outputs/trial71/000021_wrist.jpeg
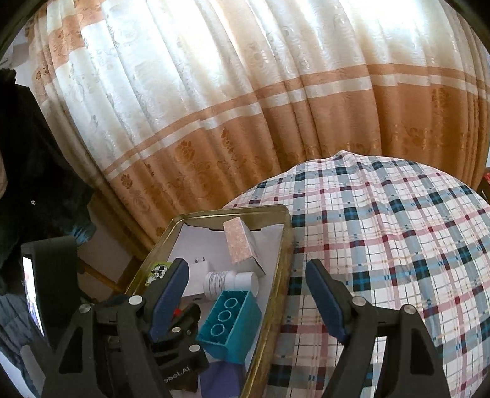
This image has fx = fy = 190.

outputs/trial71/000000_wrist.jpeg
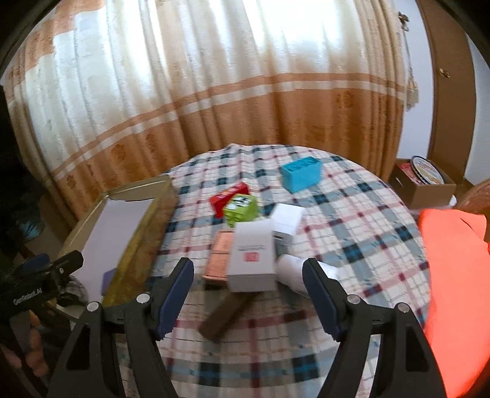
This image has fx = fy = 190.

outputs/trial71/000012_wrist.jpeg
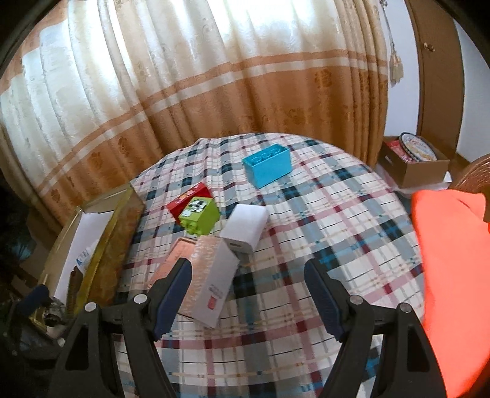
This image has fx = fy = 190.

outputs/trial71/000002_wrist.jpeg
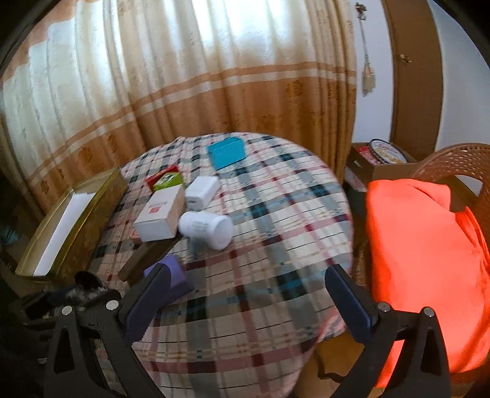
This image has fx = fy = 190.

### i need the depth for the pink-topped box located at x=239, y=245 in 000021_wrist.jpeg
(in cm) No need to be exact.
22 centimeters

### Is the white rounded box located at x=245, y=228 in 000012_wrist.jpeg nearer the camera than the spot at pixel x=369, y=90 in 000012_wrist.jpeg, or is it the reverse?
the white rounded box located at x=245, y=228 in 000012_wrist.jpeg

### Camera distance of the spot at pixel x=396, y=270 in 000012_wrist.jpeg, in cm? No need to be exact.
12 centimeters

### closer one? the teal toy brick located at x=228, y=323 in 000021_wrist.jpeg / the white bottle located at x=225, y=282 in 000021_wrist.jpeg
the teal toy brick

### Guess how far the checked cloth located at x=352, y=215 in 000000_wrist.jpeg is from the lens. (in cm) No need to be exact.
23 centimeters

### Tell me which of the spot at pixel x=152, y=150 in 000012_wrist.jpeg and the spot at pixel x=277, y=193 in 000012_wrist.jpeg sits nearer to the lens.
the spot at pixel x=277, y=193 in 000012_wrist.jpeg

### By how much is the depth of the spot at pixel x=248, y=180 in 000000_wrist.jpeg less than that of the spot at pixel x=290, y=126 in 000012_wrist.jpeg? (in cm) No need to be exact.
31 centimeters

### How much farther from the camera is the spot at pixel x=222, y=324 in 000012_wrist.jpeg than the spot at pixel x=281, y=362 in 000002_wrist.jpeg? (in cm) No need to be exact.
5 centimeters

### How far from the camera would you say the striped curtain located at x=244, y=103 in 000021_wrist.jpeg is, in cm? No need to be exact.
51 centimeters

